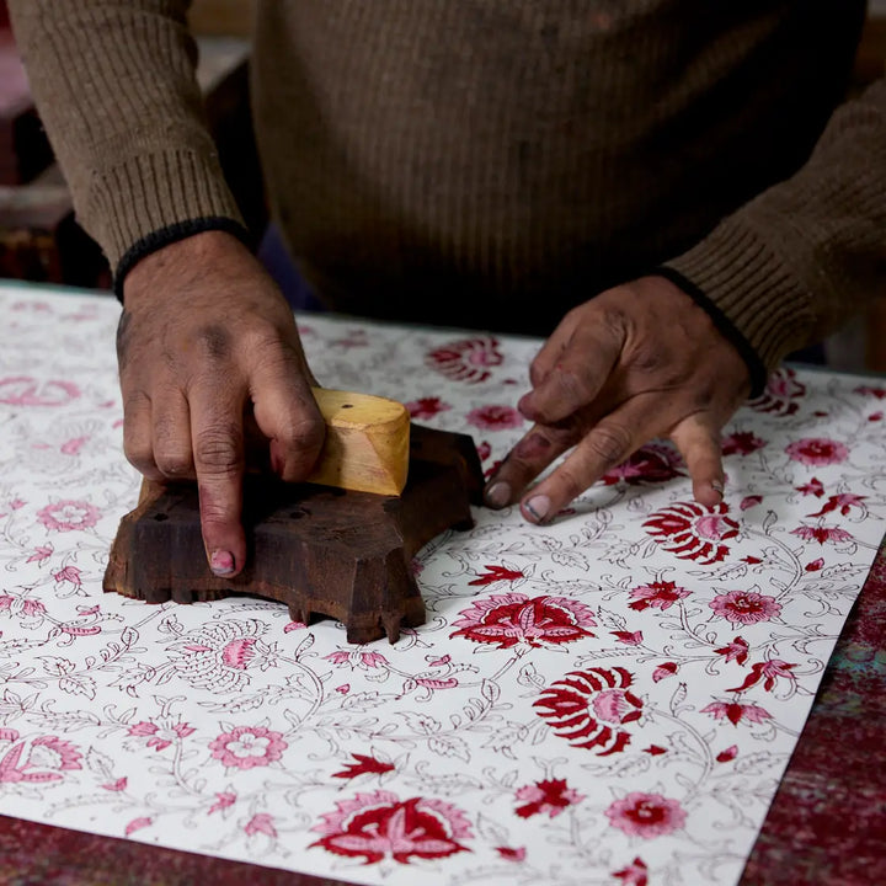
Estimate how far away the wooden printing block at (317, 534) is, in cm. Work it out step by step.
Edges: (104, 588), (475, 448)
Real size ≈ 17.6 cm
Size in the image = sqrt((475 - 104)^2 + (588 - 448)^2) = 397 px
Focal length ≈ 2930 px
Depth = focal length * real size / size in the image = 2930 * 17.6 / 397 = 129.9 cm
